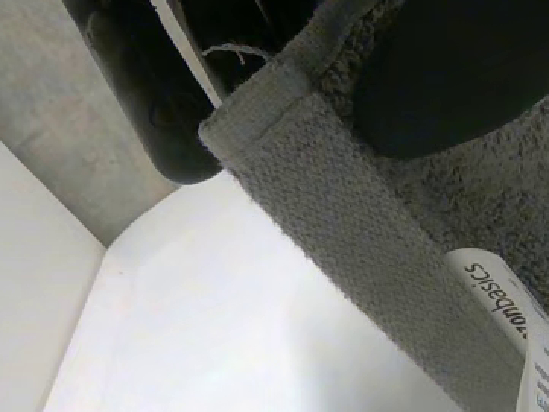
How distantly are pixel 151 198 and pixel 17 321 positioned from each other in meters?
0.230

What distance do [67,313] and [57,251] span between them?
7.8 centimetres

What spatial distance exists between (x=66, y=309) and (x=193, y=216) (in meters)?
0.134

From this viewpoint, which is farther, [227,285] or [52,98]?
[52,98]

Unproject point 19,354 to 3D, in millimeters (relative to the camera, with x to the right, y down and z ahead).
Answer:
(-185, 108, 469)

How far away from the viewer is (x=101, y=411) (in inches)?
14.98

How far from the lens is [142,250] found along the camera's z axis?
0.589 meters

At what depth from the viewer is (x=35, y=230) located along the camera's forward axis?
0.594 metres

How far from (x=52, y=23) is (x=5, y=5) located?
0.044 m

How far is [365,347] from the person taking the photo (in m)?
0.252

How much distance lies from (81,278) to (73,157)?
0.142 meters

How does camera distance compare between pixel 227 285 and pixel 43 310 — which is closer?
pixel 227 285

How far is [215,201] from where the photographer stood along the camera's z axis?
557 mm

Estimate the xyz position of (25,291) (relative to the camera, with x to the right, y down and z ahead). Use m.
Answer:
(-0.203, 0.069, 0.523)

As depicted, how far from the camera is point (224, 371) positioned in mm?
315

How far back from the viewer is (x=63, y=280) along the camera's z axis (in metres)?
0.577

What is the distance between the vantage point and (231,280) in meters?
0.396

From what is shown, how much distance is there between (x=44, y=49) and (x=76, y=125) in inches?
3.24

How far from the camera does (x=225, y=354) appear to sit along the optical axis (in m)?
0.328

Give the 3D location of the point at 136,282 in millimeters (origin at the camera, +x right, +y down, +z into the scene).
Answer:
(-115, 63, 526)
